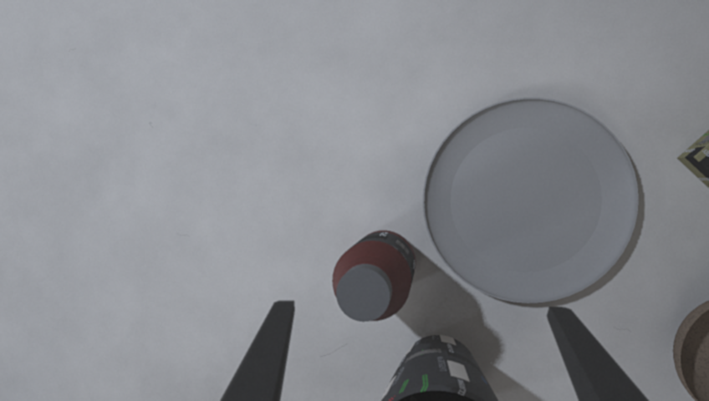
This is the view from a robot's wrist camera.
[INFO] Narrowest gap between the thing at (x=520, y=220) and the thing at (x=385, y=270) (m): 0.016
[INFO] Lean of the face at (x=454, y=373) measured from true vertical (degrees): 6
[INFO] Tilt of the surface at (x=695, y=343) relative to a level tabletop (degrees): 0
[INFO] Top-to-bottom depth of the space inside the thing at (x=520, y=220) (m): 0.009
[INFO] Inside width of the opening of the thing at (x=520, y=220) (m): 0.144
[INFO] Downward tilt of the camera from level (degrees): 80
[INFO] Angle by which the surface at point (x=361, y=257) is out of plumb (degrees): 28
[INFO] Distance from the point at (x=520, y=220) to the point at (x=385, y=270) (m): 0.129
